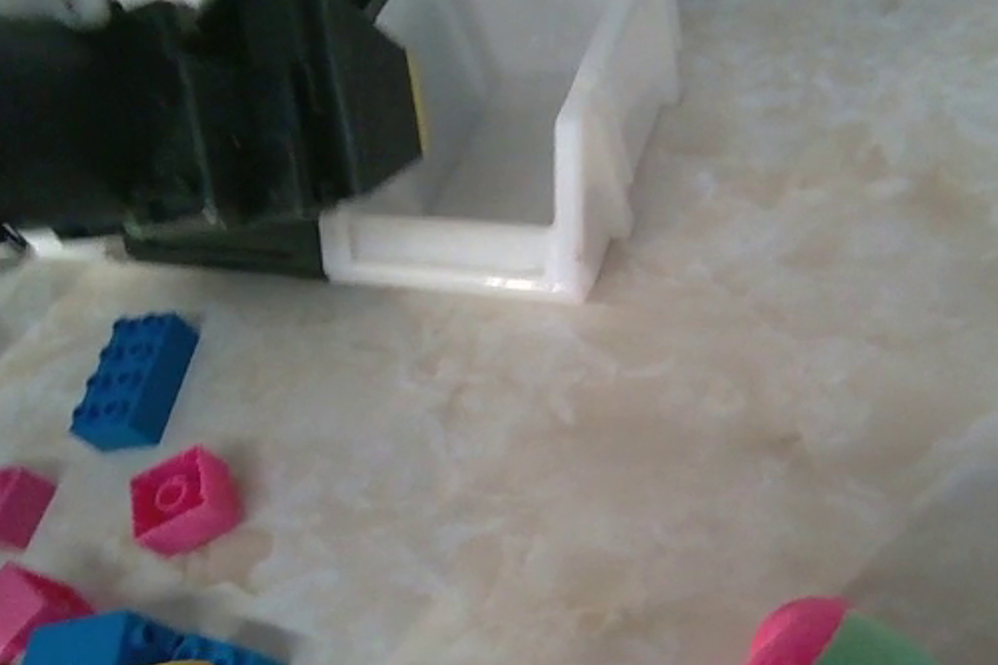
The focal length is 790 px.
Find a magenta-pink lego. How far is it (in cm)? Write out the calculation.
Location: (185, 503)
Endpoints: (162, 463), (202, 543)
Size in the image = sqrt((202 - 162)^2 + (543 - 463)^2) = 89 px
Actual size: about 3.7 cm
Distance from the camera = focal length * actual size / size in the image = 790 * 3.7 / 89 = 32.8 cm
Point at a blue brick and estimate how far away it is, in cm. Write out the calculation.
Location: (133, 389)
Endpoints: (108, 449), (158, 315)
Size in the image = sqrt((158 - 108)^2 + (449 - 315)^2) = 143 px
Actual size: about 6.5 cm
Distance from the camera = focal length * actual size / size in the image = 790 * 6.5 / 143 = 35.9 cm
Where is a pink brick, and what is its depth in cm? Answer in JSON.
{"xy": [21, 599], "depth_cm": 28.3}
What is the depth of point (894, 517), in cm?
25.8
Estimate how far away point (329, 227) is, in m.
0.336
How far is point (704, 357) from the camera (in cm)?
30.9
